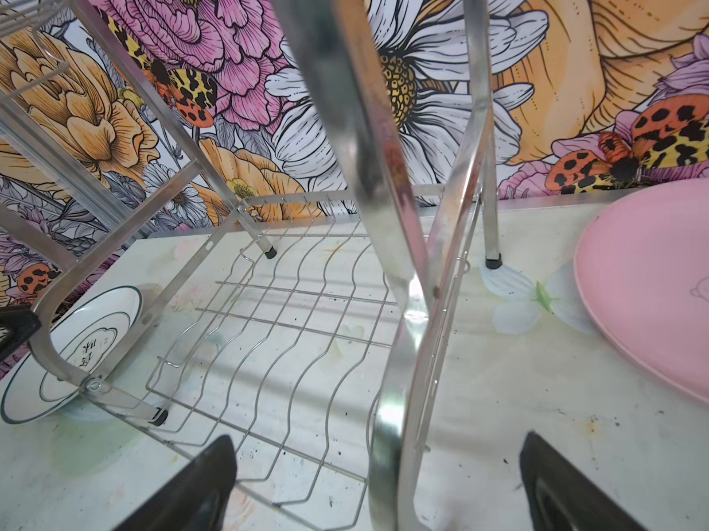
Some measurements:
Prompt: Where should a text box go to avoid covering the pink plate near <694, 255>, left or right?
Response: left

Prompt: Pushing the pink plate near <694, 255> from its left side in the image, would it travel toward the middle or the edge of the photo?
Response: the edge

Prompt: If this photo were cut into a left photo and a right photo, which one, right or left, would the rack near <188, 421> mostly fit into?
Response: left

